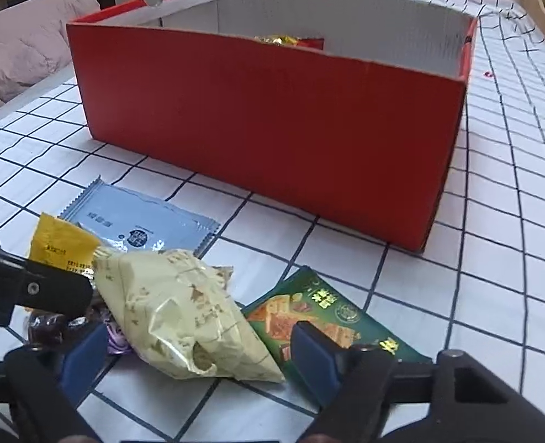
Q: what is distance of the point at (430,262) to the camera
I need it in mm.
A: 232 mm
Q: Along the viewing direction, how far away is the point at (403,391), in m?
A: 0.088 m
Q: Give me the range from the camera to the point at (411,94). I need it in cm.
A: 17.7 cm
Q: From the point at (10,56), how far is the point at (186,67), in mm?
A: 908 mm
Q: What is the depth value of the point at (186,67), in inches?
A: 9.1 in
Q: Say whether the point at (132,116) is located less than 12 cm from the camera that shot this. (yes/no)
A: No
